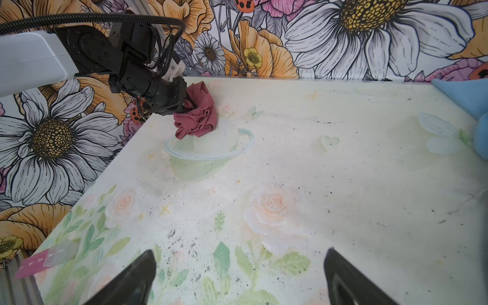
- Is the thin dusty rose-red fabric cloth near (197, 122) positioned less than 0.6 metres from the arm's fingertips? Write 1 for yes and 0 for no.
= 1
